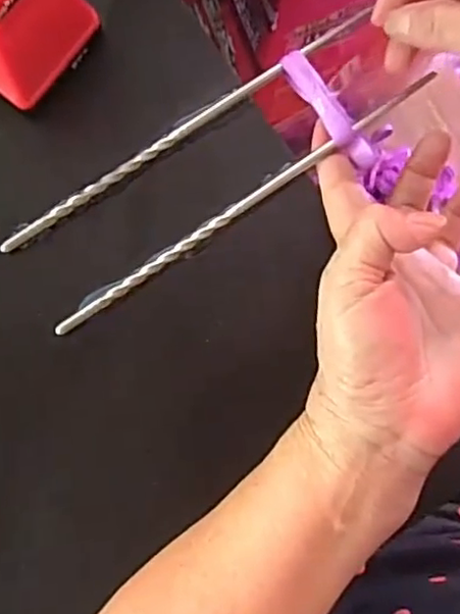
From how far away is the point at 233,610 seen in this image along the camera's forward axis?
25.1 cm

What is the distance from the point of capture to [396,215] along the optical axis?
26.0 cm

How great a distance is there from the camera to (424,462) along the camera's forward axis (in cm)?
26.8

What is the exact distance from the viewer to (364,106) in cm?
82.0

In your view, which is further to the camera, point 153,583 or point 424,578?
point 424,578

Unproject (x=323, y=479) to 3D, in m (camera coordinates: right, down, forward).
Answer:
(0.037, 0.069, 0.260)

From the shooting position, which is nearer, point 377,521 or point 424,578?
point 377,521

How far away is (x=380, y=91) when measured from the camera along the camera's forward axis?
0.808 meters

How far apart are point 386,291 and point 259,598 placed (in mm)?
131

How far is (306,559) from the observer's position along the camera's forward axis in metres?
0.257

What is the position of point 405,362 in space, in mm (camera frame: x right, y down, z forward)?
(70, 22, 263)

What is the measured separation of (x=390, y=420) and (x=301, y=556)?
0.210 feet

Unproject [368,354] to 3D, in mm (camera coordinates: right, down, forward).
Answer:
(54, 19, 255)

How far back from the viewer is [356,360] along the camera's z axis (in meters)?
0.256

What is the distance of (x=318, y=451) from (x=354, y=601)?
0.473ft

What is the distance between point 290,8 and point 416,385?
345 millimetres

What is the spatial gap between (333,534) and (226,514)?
0.044 m

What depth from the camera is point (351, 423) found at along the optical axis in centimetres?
26.1

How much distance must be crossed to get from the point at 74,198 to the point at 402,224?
15.6 cm

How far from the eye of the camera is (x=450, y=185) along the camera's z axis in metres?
0.805
